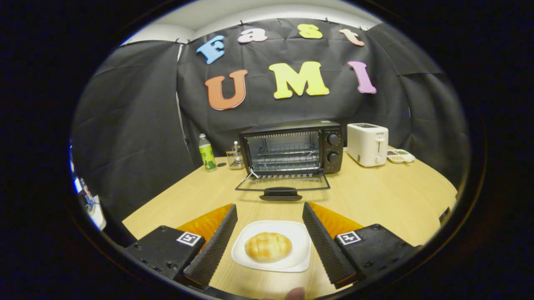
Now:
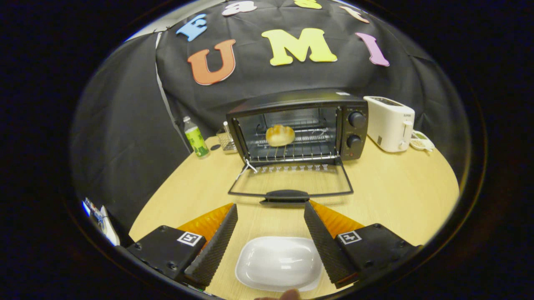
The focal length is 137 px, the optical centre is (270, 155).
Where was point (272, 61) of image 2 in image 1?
[275, 95]
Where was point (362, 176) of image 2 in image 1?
[343, 185]
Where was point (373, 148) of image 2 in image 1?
[352, 164]
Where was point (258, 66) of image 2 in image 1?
[263, 98]
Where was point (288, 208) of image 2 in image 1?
[282, 202]
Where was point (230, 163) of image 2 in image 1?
[234, 176]
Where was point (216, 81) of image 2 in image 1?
[228, 107]
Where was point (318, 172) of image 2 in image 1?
[305, 180]
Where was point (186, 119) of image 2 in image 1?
[201, 135]
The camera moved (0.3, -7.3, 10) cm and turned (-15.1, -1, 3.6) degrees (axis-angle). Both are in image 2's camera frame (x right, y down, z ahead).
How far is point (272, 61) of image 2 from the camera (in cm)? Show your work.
In image 1: (275, 95)
Lens distortion: too large to triangulate
Depth by eye ≈ 49.9 cm
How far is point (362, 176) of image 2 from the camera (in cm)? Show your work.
In image 1: (343, 185)
Lens distortion: too large to triangulate
Depth by eye ≈ 26.8 cm
